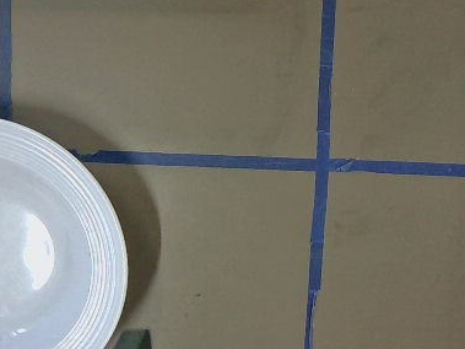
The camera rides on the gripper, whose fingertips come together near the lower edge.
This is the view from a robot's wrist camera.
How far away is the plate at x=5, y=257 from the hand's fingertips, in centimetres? 36.8
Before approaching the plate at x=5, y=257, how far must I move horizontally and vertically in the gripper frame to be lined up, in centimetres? left 22.8 / down 7.0
